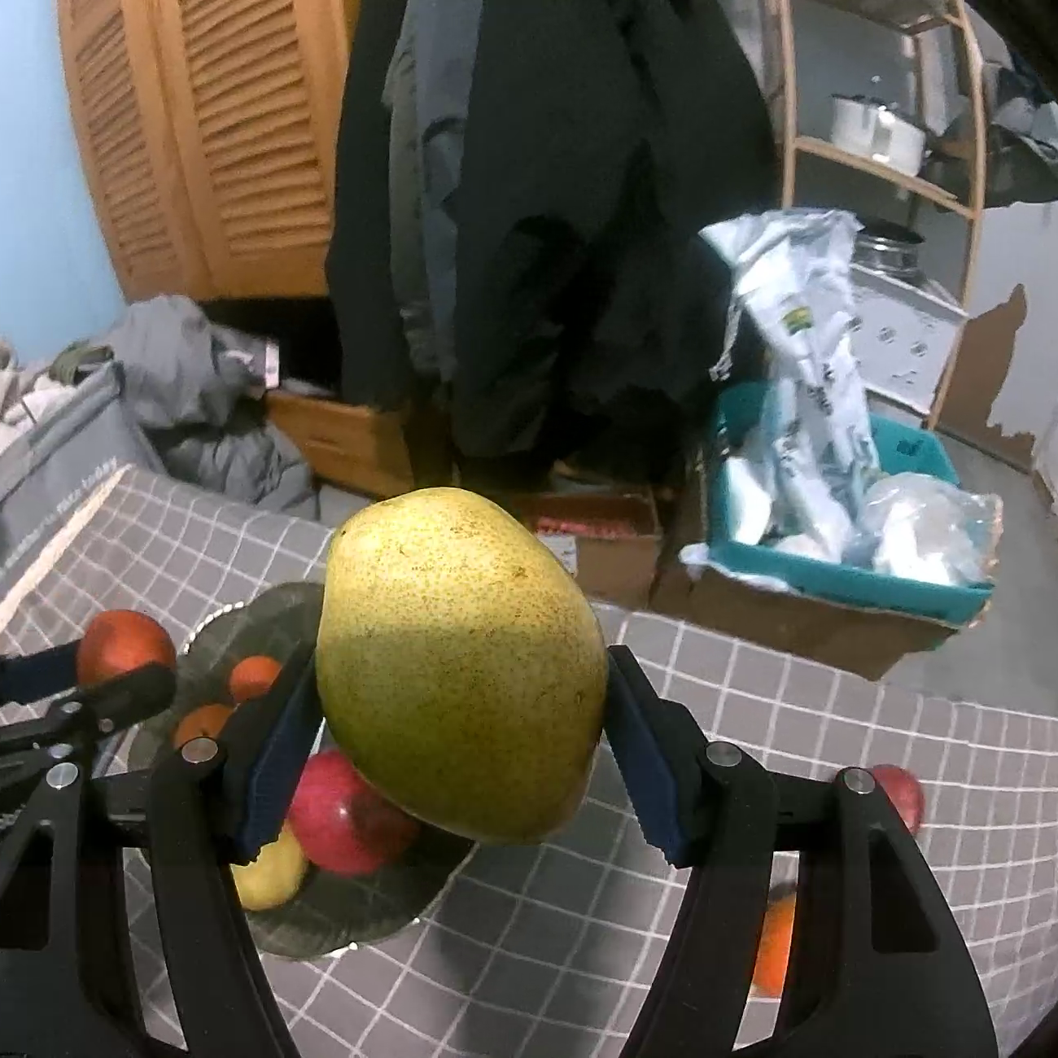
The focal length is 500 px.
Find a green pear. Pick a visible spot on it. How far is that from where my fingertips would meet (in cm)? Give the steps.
Where the fingertips would meet: pixel (465, 665), depth ≈ 12.9 cm
Green pear: pixel (462, 662), depth ≈ 8.2 cm
Ahead = object depth - fingertip depth = 8.2 - 12.9 = -4.7 cm
Right of the fingertips ≈ -0.1 cm
Down from the fingertips ≈ -1.4 cm
Distance = sqrt(ahead^2 + right^2 + down^2) = sqrt((-4.7)^2 + (-0.1)^2 + (-1.4)^2) = 4.9 cm
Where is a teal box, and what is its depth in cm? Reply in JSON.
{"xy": [783, 567], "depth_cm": 38.0}
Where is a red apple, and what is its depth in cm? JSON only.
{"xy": [349, 828], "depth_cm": 20.4}
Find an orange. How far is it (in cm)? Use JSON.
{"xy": [254, 674], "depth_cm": 29.7}
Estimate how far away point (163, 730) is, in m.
0.274
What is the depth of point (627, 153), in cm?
34.3
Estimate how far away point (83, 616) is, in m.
0.378
